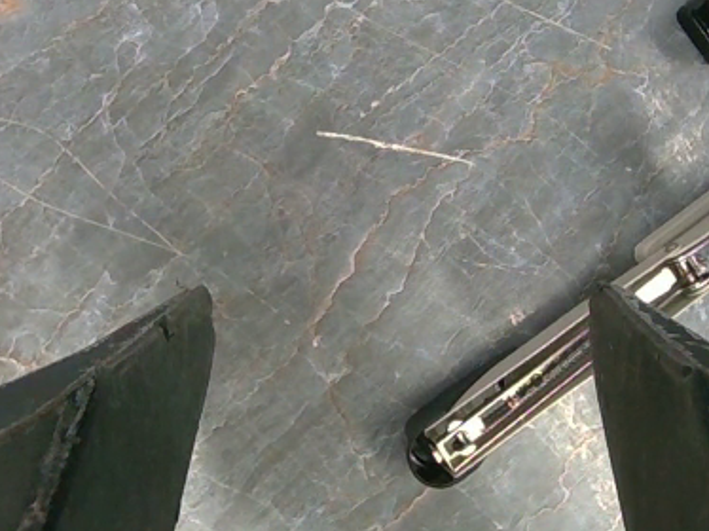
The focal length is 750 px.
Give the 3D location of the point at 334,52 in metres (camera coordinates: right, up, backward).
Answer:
(-0.008, 0.092, -0.315)

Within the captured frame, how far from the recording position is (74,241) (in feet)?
0.97

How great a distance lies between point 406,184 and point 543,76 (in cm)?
8.2

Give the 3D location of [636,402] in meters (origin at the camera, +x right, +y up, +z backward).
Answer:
(0.045, -0.022, -0.117)

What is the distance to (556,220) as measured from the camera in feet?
1.08

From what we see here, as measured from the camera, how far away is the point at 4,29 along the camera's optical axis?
295 millimetres

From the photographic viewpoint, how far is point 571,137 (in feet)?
1.08

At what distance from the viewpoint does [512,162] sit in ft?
1.07

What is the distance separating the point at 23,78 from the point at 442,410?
0.21 meters

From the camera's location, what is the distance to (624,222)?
333 mm

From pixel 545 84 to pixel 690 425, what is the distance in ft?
0.85

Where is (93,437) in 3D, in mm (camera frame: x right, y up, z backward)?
(-33, -21, -98)

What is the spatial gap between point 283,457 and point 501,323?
107 millimetres

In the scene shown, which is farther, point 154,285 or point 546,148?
point 546,148

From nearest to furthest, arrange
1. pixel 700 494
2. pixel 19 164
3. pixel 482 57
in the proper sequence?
pixel 700 494 < pixel 19 164 < pixel 482 57

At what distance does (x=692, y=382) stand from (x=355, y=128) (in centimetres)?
23.7

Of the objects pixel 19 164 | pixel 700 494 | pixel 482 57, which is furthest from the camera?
pixel 482 57

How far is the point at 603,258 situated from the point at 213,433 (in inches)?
7.24

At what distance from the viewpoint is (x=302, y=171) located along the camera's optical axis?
311 millimetres

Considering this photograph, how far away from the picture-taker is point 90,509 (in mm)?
98

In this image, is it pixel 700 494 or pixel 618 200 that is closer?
pixel 700 494

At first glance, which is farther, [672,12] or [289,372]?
[672,12]

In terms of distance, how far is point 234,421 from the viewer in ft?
1.00
